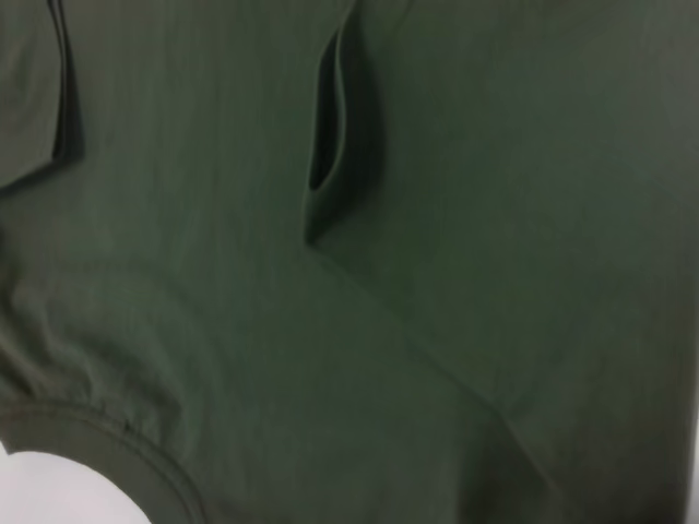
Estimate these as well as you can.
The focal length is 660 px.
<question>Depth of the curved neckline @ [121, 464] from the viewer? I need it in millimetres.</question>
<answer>I'd say 324 millimetres.</answer>
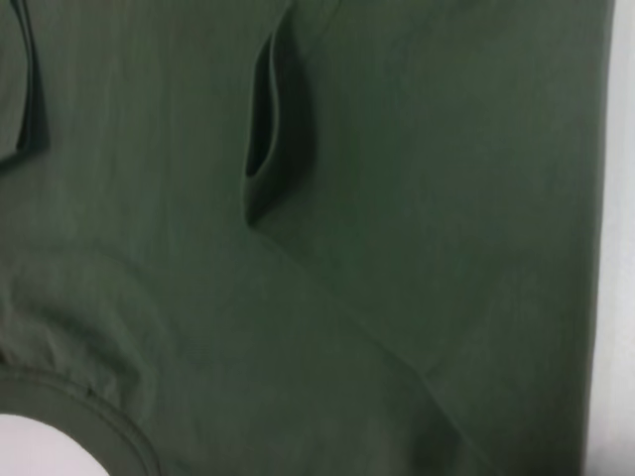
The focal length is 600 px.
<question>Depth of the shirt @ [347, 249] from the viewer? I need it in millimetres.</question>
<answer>I'd say 237 millimetres.</answer>
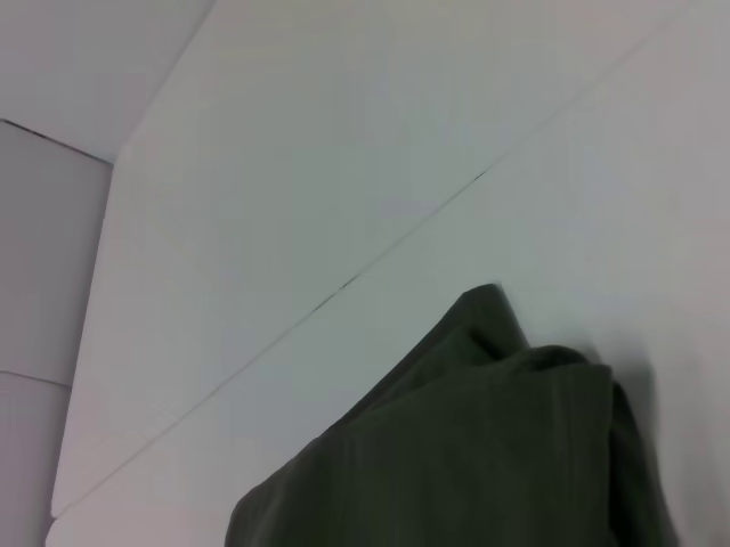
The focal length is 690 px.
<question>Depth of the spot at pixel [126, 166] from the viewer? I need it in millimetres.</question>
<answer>I'd say 1088 millimetres.</answer>
